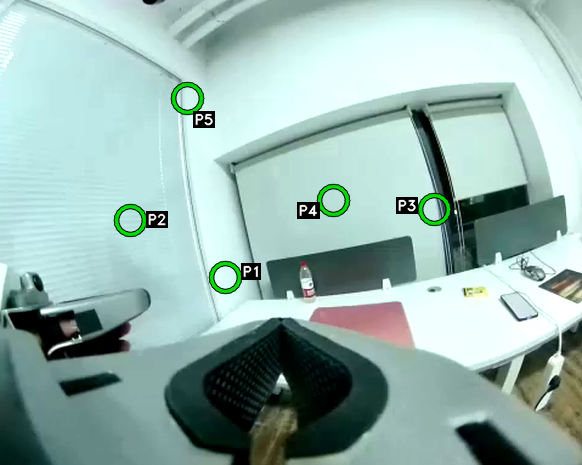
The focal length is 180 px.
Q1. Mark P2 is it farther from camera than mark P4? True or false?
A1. false

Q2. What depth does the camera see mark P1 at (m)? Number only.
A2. 1.075

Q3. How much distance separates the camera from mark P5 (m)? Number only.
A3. 1.002

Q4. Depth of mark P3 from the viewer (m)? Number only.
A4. 0.936

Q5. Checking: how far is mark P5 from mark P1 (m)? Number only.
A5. 1.261

